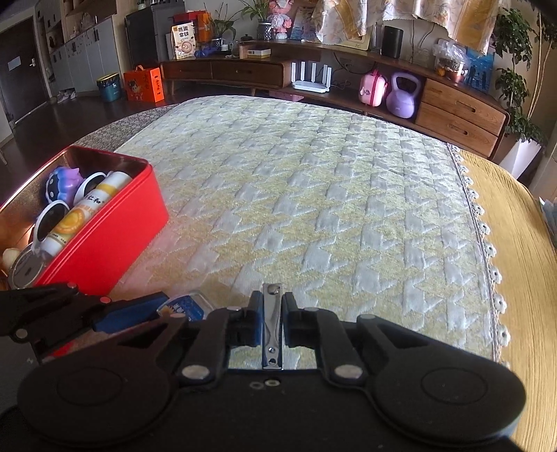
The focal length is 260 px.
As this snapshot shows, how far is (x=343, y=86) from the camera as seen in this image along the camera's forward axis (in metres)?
1.494

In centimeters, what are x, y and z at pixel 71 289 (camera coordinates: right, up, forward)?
(-12.5, -3.2, 12.3)

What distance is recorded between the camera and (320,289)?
0.190 metres

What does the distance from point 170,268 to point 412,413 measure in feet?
0.648

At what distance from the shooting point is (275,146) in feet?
1.069

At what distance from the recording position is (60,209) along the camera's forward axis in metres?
0.174

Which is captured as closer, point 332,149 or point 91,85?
point 332,149

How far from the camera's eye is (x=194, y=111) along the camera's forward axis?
1.292 feet

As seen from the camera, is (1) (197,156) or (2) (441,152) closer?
(1) (197,156)

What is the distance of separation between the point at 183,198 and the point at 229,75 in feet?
5.561

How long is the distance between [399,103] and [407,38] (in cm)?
52.4

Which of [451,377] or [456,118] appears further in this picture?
[456,118]

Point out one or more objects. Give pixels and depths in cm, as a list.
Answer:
- nail clipper [273,326]: 11.0 cm
- bed [331,194]: 26.2 cm

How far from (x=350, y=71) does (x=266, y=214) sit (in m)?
1.709

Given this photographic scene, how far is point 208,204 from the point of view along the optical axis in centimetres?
25.0

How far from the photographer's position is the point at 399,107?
118.0cm

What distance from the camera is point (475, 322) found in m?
0.161

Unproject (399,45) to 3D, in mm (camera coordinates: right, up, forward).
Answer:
(764, 1166, 1108)
